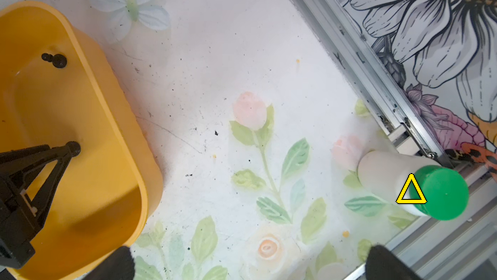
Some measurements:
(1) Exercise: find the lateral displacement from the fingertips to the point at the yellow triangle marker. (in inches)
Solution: 5.6 right
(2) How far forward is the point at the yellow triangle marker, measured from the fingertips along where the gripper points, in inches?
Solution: 3.8
